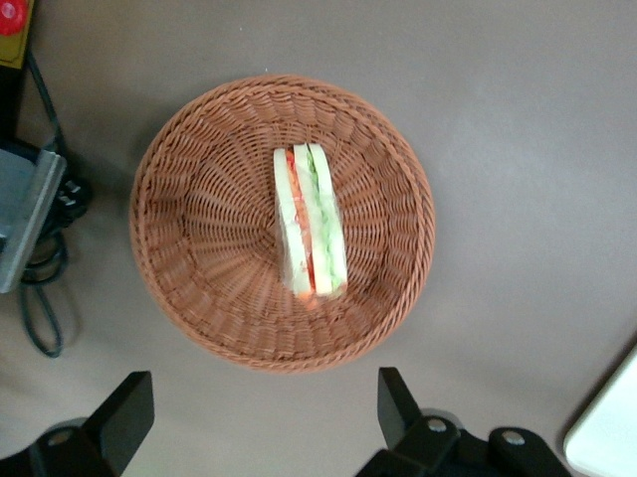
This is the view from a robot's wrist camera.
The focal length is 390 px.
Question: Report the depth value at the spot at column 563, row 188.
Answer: 0.397 meters

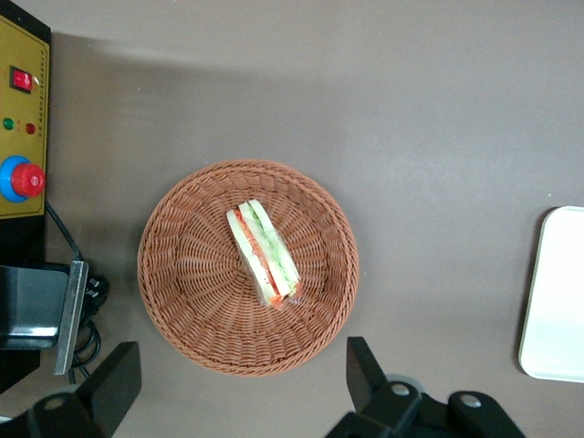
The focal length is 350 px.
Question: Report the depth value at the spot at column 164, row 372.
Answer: 0.536 meters

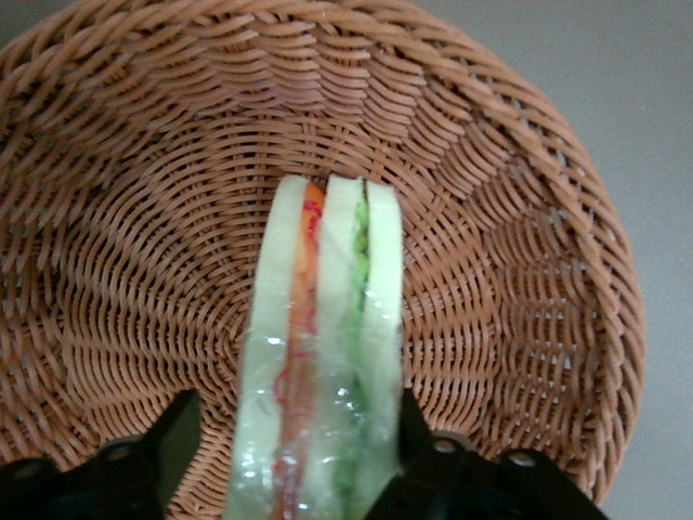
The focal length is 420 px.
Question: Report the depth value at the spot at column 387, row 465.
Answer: 0.132 meters

